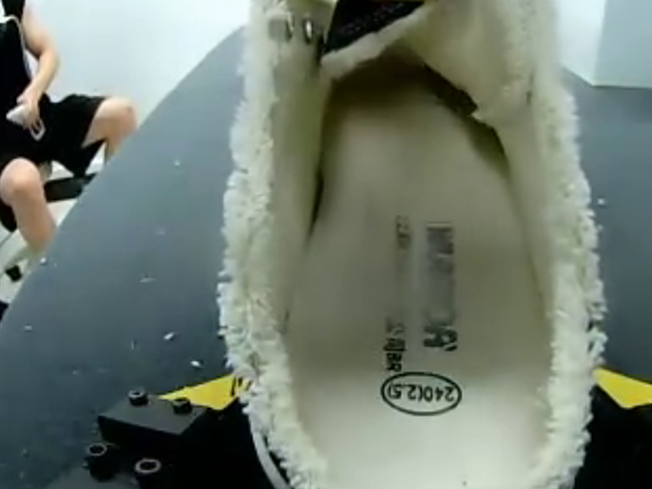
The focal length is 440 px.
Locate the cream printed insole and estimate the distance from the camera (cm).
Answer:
[414,289], 11.6 cm

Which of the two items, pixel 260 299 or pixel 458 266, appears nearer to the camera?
pixel 260 299

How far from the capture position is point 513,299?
10.7 centimetres

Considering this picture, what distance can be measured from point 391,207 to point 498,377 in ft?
0.189

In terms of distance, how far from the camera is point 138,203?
0.220 m

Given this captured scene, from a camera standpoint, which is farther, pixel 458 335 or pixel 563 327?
pixel 458 335

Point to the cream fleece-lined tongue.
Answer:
(462,11)

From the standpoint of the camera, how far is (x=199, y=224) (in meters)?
0.197

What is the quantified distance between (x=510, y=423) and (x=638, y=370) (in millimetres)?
62

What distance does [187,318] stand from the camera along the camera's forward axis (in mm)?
151

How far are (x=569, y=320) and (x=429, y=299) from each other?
0.041m

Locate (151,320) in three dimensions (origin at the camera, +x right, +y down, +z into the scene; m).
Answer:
(-0.065, 0.028, 0.152)

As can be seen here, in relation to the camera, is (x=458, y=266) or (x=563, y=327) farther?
(x=458, y=266)

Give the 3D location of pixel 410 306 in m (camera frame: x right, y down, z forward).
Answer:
(0.022, 0.016, 0.113)

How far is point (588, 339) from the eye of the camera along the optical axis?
0.247 ft

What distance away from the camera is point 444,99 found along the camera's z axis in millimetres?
138

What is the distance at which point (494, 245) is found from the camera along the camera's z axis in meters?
0.117

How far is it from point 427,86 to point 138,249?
0.139 m

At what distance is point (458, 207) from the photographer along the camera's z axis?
123 millimetres
